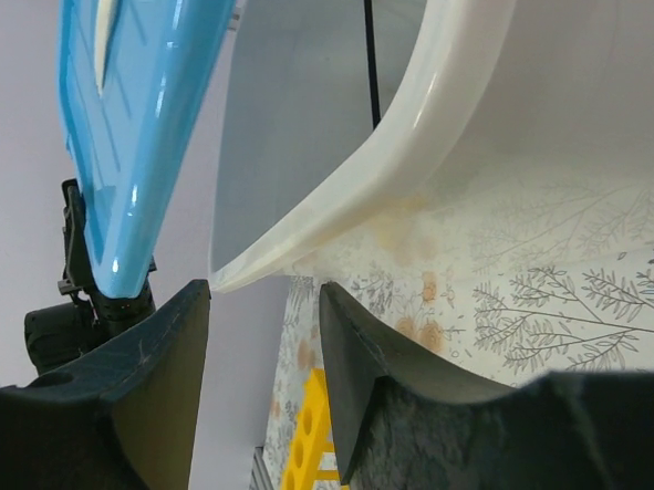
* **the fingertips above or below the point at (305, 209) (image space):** Below
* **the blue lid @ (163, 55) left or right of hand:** Left
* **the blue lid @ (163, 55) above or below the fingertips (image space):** Above
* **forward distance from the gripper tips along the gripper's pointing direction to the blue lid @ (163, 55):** 8.0 cm
